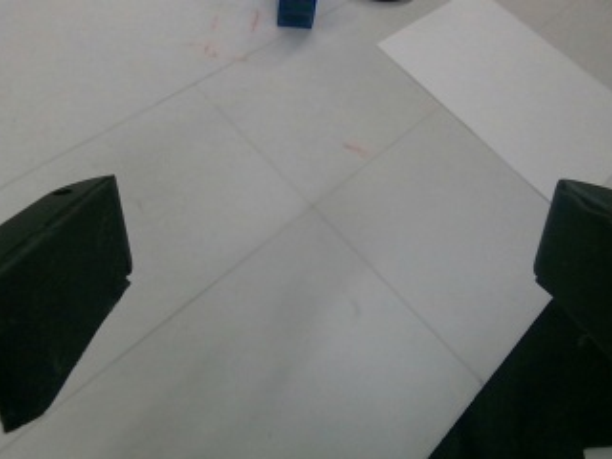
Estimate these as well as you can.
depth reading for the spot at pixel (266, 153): 0.20 meters.
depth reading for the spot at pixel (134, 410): 0.15 meters.
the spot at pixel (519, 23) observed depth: 0.28 meters.
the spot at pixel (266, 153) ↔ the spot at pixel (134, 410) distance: 0.12 meters.
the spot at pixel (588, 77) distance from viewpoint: 0.27 meters.
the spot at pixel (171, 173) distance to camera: 0.19 meters.
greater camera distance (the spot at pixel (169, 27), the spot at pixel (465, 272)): The spot at pixel (169, 27).
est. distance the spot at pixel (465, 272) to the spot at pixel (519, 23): 0.19 meters.
